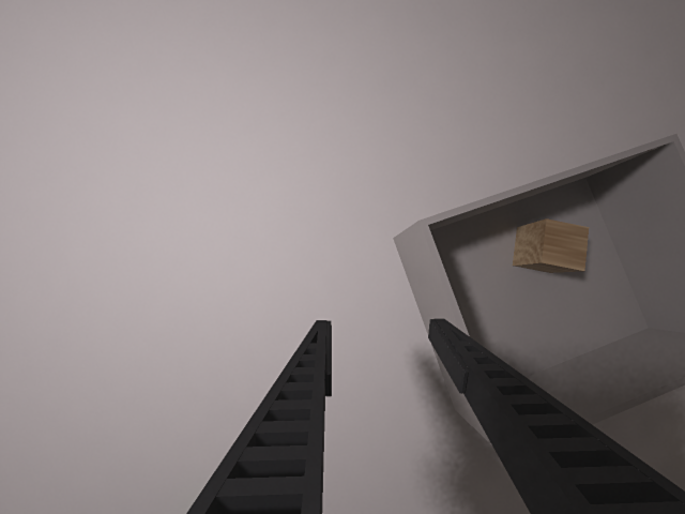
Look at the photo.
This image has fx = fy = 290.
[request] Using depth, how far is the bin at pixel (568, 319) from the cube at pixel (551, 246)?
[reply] 0.081 meters
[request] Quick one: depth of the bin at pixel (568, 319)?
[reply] 0.257 meters
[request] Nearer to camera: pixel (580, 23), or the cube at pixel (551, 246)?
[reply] The cube at pixel (551, 246)
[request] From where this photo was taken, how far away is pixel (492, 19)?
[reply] 0.284 meters
